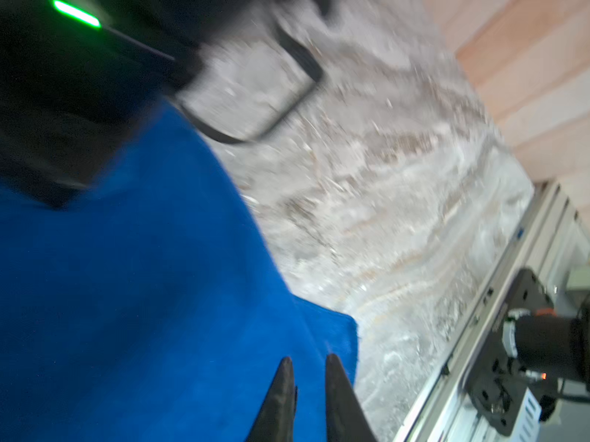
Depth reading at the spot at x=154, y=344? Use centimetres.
17.3
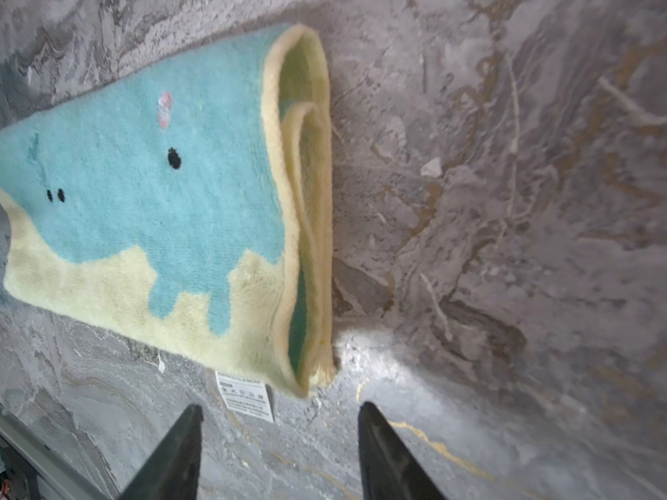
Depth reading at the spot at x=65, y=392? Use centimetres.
23.7
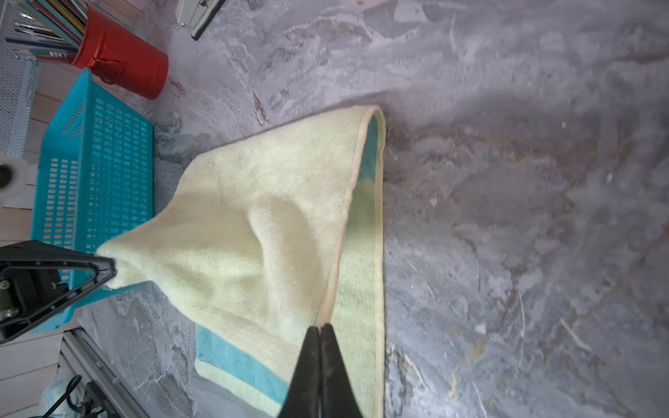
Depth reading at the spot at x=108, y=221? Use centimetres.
33.5
